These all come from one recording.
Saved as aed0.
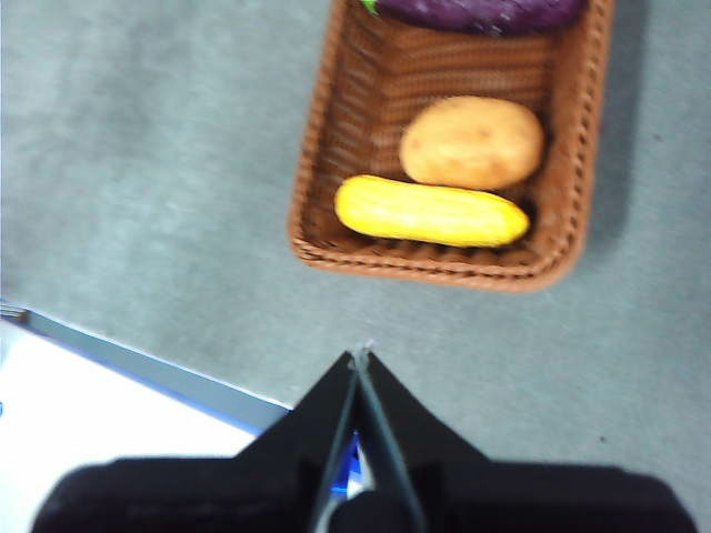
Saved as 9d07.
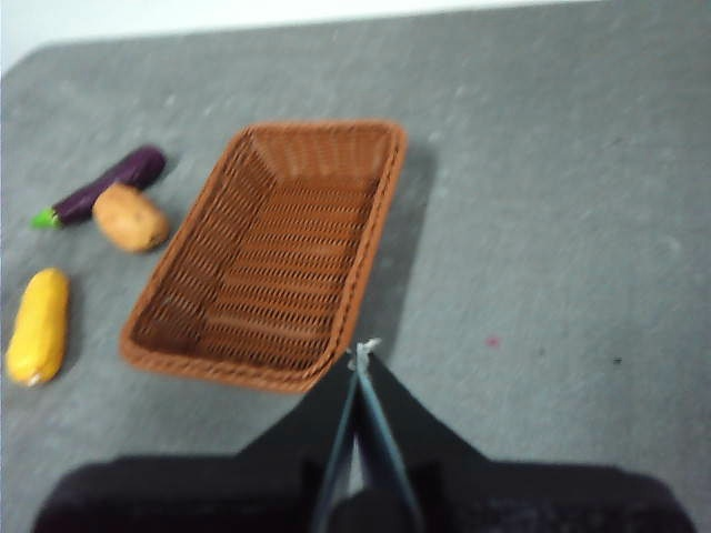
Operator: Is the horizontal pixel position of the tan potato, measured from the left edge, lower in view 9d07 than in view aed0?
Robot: Yes
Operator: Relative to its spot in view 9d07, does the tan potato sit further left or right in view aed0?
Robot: Right
